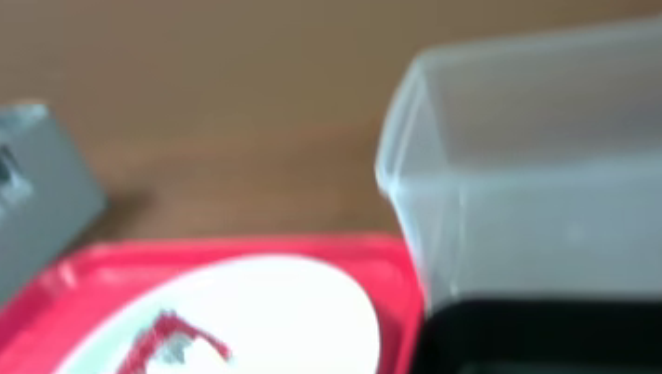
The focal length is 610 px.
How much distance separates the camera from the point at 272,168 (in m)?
0.572

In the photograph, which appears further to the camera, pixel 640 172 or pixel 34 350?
pixel 34 350

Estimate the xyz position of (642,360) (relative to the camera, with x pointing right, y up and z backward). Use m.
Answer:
(0.148, -0.082, -0.267)

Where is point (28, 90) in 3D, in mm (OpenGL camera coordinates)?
(-322, 104, -704)

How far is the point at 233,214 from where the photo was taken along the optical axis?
513 millimetres

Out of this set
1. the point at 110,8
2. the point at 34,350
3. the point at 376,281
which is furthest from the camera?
the point at 110,8

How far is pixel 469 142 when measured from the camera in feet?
1.419

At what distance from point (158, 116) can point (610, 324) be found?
54.4cm

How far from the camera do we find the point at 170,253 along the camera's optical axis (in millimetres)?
457

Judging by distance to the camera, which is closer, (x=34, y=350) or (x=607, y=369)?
(x=607, y=369)

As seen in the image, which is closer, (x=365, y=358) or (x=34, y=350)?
(x=365, y=358)

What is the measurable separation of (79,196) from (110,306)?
157 millimetres

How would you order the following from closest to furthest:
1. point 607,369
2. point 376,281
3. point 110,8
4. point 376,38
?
1. point 607,369
2. point 376,281
3. point 376,38
4. point 110,8

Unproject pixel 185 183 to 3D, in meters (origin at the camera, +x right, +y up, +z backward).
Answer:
(-0.134, 0.003, -0.591)

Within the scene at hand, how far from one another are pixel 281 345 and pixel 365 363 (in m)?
0.067

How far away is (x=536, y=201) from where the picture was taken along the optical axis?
0.259 meters

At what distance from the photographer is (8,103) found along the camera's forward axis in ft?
2.357

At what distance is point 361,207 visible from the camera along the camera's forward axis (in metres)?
0.472

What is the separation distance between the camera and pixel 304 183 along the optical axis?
1.742ft

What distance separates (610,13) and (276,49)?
32.3 centimetres

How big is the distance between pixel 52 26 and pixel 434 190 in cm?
53.2

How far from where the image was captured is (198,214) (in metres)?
0.529

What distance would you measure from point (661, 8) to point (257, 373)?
46.5 centimetres
